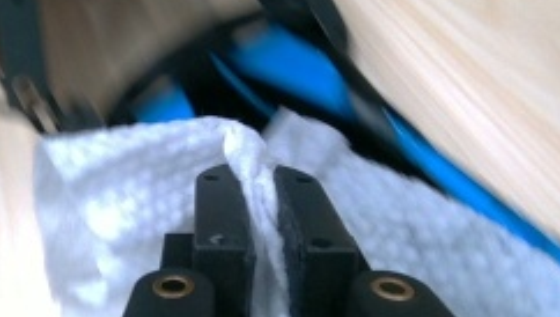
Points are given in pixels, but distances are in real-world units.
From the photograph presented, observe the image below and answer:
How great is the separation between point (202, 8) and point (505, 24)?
0.11m

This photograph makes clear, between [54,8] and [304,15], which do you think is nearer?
[304,15]

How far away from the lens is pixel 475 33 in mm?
186

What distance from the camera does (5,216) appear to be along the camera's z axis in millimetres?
144

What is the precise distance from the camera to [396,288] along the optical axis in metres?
0.07

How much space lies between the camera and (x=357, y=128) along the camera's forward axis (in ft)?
0.38

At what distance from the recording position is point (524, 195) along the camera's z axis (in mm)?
153

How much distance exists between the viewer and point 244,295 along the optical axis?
74 millimetres

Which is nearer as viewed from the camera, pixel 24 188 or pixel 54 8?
pixel 24 188

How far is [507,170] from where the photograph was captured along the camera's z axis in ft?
0.52

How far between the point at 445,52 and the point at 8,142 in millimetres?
151

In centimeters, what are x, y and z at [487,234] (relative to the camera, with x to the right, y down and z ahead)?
(3.7, 1.4, 9.8)

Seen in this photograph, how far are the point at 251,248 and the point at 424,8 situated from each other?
0.474 feet

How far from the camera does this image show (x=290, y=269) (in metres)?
0.08

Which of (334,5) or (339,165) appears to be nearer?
(339,165)

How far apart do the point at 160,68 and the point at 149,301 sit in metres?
0.09

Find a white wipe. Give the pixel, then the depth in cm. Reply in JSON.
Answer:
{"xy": [119, 204], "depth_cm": 10.2}

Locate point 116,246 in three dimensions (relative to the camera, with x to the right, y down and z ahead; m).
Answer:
(-0.033, 0.018, 0.098)
